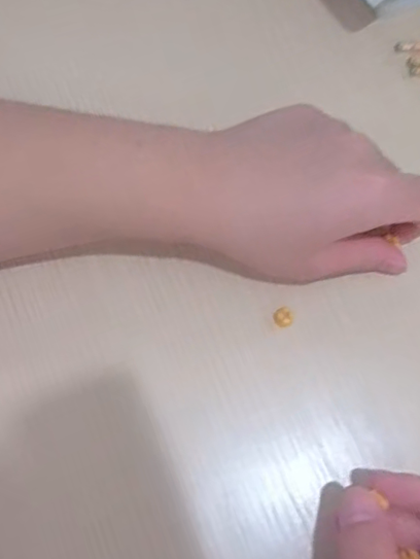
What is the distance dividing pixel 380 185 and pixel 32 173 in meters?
0.169

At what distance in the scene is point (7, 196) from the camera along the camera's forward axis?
0.308 meters

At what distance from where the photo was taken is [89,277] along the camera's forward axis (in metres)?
0.349

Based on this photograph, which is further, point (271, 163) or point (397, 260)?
point (397, 260)

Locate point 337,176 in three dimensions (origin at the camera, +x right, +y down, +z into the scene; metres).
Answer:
(0.061, -0.050, 0.286)

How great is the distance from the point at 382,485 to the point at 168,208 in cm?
16.8

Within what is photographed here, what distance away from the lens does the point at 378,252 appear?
1.061 feet

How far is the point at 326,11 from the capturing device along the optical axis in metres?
0.402

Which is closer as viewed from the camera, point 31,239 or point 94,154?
point 94,154

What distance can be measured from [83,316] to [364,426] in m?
0.172

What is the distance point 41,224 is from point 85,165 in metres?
0.044

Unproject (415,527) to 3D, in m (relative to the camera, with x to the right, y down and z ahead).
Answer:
(0.095, 0.115, 0.278)

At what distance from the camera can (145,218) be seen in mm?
312

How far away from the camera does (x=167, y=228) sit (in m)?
0.313

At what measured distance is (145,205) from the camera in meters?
0.307

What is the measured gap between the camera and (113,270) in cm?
34.9

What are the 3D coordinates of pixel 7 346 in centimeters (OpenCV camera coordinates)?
(-11.0, 3.6, 34.2)

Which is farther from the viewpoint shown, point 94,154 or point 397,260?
point 397,260

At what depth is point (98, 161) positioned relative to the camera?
0.296 m

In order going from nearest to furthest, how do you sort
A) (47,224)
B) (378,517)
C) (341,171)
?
(378,517)
(341,171)
(47,224)

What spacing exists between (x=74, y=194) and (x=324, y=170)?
0.125 metres

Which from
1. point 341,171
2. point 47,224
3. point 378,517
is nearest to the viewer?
point 378,517

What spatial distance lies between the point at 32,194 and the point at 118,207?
42 millimetres
